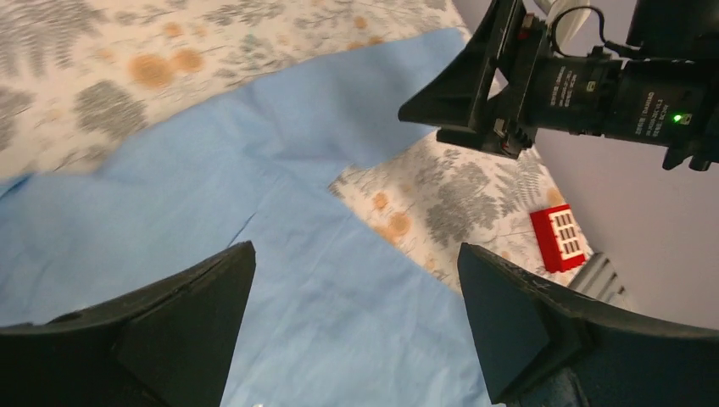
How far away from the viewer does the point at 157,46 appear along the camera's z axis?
1.257ft

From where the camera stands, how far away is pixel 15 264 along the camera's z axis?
25.7 centimetres

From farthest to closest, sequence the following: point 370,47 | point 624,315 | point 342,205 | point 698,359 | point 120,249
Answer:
point 370,47
point 342,205
point 120,249
point 624,315
point 698,359

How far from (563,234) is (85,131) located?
628 mm

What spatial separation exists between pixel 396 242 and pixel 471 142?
16.0 centimetres

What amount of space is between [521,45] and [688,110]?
117mm

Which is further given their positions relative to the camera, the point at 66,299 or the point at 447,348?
the point at 447,348

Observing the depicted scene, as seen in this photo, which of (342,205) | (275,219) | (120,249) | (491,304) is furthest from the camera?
(342,205)

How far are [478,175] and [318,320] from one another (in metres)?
0.329

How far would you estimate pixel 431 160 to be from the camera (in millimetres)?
522

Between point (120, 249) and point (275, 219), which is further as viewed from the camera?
point (275, 219)

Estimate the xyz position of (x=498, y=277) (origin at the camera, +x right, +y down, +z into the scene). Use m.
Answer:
(0.041, 0.021, 0.107)

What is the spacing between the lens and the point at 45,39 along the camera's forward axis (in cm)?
33.8

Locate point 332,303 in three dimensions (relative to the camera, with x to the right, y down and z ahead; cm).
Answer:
(-3.1, 10.6, 40.1)

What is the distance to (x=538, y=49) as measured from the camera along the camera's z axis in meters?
0.272

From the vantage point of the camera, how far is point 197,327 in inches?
3.90

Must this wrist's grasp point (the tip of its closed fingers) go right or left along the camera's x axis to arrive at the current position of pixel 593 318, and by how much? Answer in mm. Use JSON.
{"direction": "right", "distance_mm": 49}

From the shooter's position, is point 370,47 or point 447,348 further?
point 370,47

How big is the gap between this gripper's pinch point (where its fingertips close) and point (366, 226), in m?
0.297

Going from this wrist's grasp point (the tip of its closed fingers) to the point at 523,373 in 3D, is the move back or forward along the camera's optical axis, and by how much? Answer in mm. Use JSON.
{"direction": "back", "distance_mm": 58}

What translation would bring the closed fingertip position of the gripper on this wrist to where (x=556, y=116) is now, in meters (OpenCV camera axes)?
(0.154, -0.089, 0.133)

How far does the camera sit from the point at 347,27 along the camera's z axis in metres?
0.508

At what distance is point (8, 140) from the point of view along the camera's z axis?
12.12 inches

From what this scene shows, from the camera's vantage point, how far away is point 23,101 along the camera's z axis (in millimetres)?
319

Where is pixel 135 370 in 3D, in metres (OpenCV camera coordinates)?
(-0.045, 0.033, 0.072)

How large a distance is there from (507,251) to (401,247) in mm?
190

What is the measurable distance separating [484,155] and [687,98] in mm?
343
